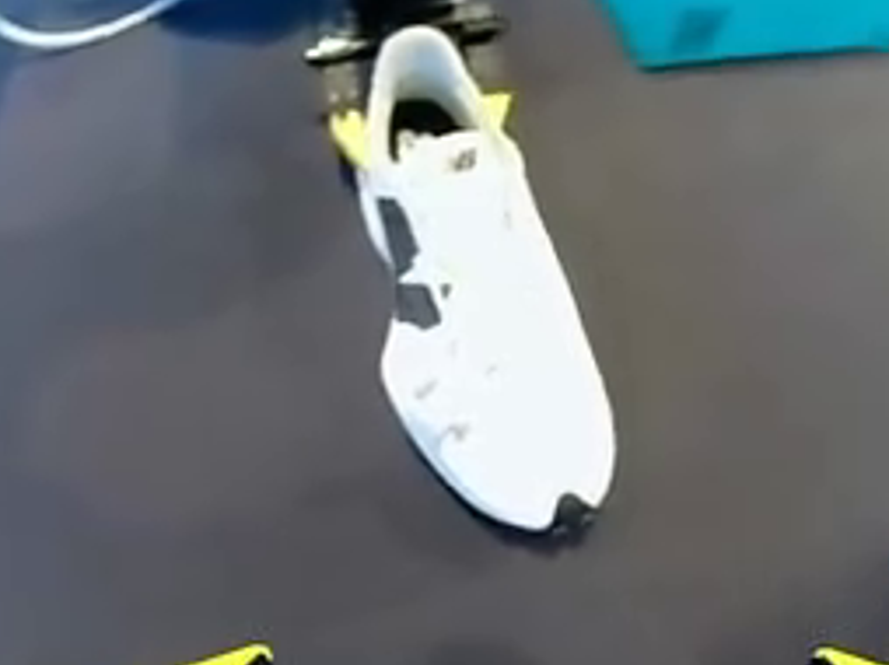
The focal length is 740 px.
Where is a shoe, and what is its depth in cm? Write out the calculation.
Location: (491, 376)
Opposite edges: (394, 313), (556, 255)
Size in the image = √((556 − 394)² + (313 − 255)²) = 172 px
Real size ≈ 9.1 cm
Distance from the camera = focal length × real size / size in the image = 740 × 9.1 / 172 = 39.2 cm
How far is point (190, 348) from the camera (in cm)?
42.4
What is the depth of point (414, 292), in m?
0.380
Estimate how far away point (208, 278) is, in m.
0.443
